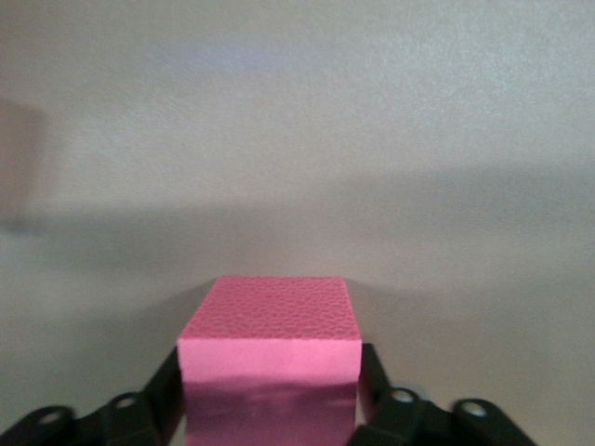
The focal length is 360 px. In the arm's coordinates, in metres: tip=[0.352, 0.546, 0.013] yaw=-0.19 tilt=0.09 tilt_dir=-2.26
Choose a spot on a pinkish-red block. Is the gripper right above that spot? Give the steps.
Pinkish-red block: pixel (268, 358)
Where the gripper would land: (275, 355)
Offset right in the picture ≈ 0.002 m
Offset up in the picture ≈ 0.025 m
Picture right, in the arm's axes = (cos(yaw), sin(yaw)) = (cos(-0.19), sin(-0.19)) = (0.982, -0.189)
Picture up, in the arm's axes = (-sin(yaw), cos(yaw)) = (0.189, 0.982)
Move = offset right * picture right + offset up * picture up = 0.002 * (0.982, -0.189) + 0.025 * (0.189, 0.982) = (0.007, 0.024) m
New position = tip + move = (0.352, 0.546) + (0.007, 0.024) = (0.359, 0.570) m
Length of the move = sqrt(0.007^2 + 0.024^2) = 0.025 m
Lined up (within 0.02 m)? 0.025 >= 0.02, so no
